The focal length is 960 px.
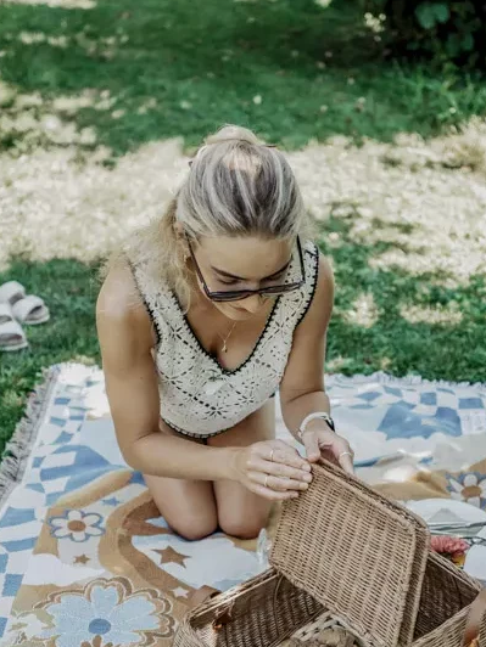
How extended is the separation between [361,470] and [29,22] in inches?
307

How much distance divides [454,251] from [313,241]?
9.03ft

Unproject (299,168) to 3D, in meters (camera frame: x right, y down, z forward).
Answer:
(0.39, -1.06, 6.61)

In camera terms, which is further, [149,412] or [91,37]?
[91,37]

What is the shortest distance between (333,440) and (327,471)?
0.22 metres

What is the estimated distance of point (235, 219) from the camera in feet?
7.60

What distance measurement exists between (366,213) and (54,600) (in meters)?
3.60

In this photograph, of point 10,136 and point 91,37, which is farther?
point 91,37

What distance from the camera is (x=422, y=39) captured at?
8233 millimetres

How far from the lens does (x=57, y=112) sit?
7.41 meters

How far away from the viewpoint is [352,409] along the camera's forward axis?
403 centimetres

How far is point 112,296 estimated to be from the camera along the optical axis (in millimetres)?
2741

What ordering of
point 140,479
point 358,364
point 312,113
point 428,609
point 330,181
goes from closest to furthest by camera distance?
point 428,609 < point 140,479 < point 358,364 < point 330,181 < point 312,113

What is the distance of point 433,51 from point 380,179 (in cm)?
241

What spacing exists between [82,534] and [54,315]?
5.57 ft

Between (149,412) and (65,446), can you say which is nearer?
(149,412)

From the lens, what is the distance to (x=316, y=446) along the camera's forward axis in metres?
2.65

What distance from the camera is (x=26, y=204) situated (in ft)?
19.1

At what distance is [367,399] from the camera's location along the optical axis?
4114mm

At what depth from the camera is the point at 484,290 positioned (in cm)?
507

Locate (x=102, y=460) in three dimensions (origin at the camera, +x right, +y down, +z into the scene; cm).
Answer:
(-54, 53, 368)

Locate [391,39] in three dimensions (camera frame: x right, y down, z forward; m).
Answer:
(1.31, -2.49, 8.51)

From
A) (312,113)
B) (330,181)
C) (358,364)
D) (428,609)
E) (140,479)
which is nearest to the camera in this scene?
(428,609)
